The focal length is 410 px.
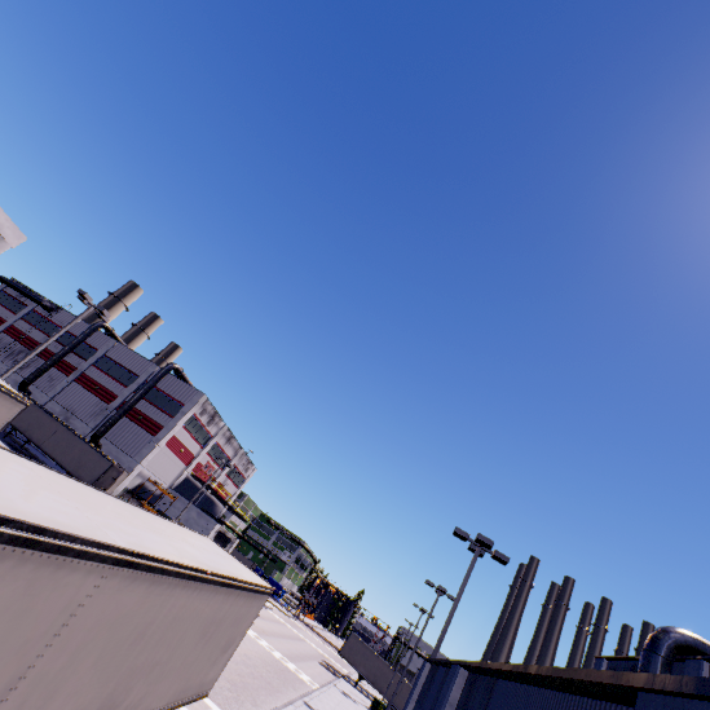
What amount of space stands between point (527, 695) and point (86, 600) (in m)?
5.36

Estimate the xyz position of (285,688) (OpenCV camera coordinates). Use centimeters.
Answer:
(-416, 2012, 2489)

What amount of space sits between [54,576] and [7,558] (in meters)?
0.79

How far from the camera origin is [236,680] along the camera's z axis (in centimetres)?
1969

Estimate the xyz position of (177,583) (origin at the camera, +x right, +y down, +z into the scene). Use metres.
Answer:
(-2.98, 3.88, 7.02)

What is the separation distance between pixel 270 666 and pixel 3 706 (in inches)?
1128

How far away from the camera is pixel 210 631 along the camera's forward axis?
29.8 feet

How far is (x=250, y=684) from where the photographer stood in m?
20.7

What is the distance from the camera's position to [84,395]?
5090cm

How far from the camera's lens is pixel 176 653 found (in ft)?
26.5

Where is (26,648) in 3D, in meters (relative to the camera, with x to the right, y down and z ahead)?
(-3.69, 3.31, 4.70)

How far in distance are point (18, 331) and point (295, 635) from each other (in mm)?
56357

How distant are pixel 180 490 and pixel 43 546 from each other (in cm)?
5538

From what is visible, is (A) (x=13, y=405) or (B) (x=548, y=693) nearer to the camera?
(B) (x=548, y=693)

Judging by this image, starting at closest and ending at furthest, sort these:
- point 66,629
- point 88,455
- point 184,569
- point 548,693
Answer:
point 548,693
point 66,629
point 184,569
point 88,455

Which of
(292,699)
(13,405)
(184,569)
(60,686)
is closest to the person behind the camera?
(60,686)

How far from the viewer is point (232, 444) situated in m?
60.0

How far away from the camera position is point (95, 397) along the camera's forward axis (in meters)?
50.6

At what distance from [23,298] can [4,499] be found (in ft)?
241

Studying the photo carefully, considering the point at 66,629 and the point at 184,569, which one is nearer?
the point at 66,629

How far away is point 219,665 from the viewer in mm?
10503

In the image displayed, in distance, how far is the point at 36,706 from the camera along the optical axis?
17.2 ft

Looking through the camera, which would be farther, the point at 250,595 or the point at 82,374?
the point at 82,374
